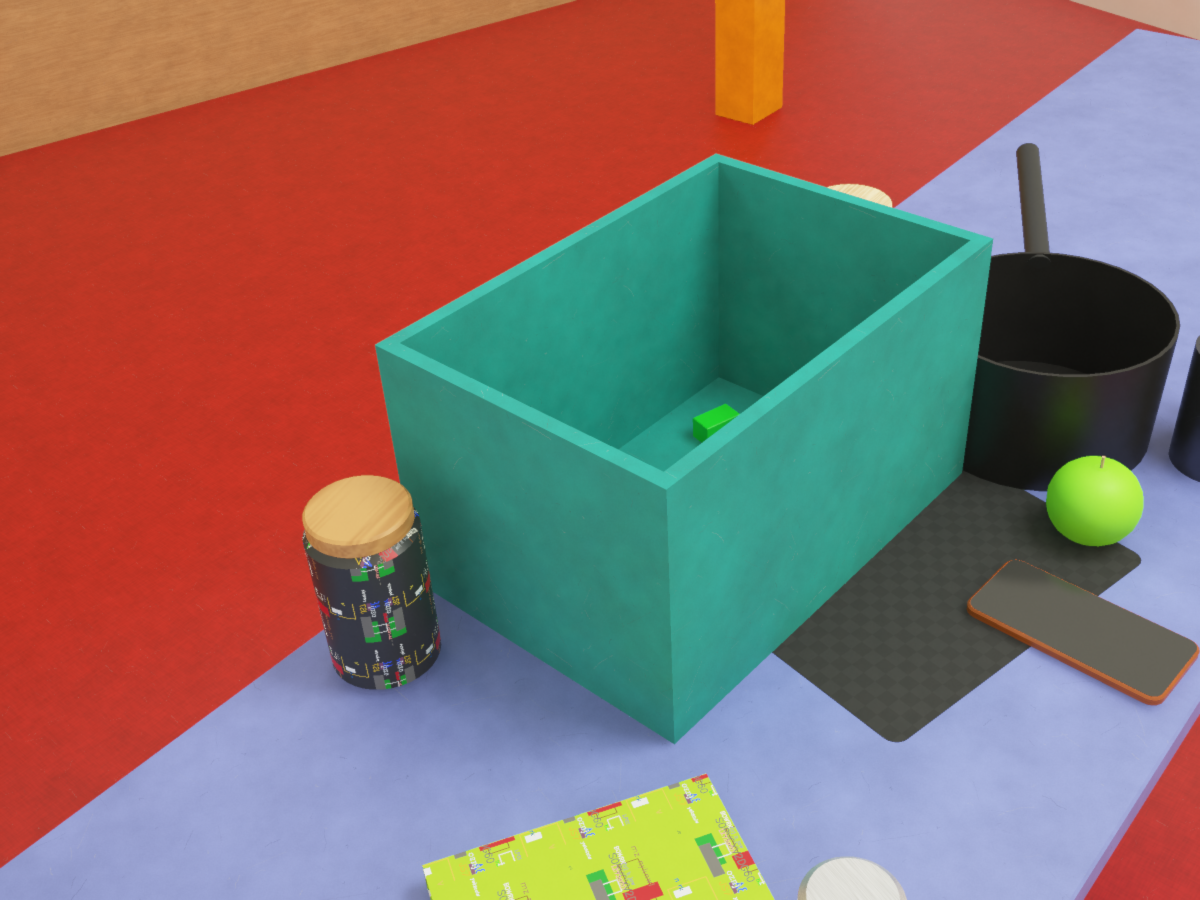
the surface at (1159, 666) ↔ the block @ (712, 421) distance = 16 inches
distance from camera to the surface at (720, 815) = 33 inches
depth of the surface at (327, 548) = 35 inches
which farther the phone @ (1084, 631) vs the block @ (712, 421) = The block
